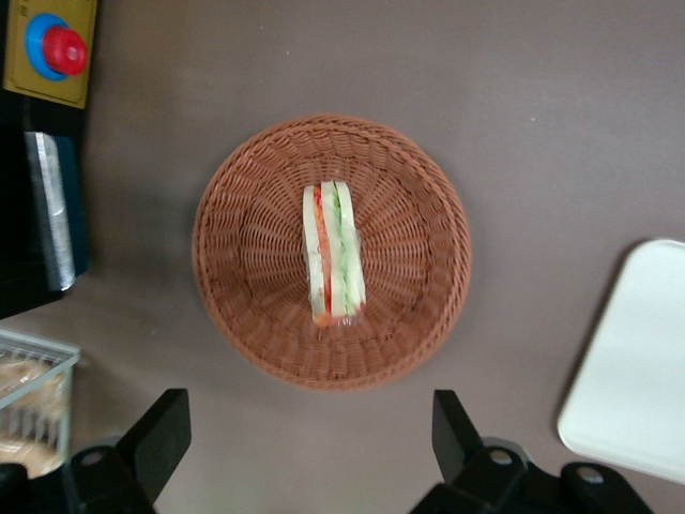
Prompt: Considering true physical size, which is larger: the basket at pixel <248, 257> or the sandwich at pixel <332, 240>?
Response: the basket

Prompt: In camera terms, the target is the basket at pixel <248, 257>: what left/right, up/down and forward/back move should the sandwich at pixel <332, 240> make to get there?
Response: left by 0.101 m; down by 0.015 m; forward by 0.086 m

